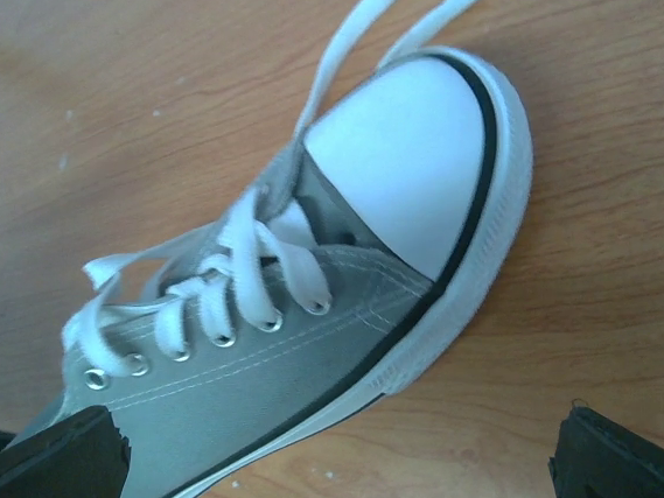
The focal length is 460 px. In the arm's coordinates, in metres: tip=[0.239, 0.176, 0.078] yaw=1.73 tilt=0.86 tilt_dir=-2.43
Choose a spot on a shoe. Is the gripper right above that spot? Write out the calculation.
Shoe: at (294, 311)
Going straight down, the gripper lands at: (446, 418)
Offset right in the image ~ -0.025 m
Offset up in the image ~ 0.030 m
Image right, in the arm's axes = (cos(yaw), sin(yaw)) = (cos(1.73), sin(1.73)) = (-0.159, 0.987)
Image up, in the arm's axes = (-sin(yaw), cos(yaw)) = (-0.987, -0.159)
Move = offset right * image right + offset up * image up = -0.025 * (-0.159, 0.987) + 0.030 * (-0.987, -0.159) = (-0.026, -0.029) m
Goal = tip + move = (0.239, 0.176) + (-0.026, -0.029) = (0.213, 0.147) m
Distance to move = sqrt((-0.026)**2 + (-0.029)**2) = 0.039 m
Lined up (within 0.02 m)? 0.039 >= 0.02, so no
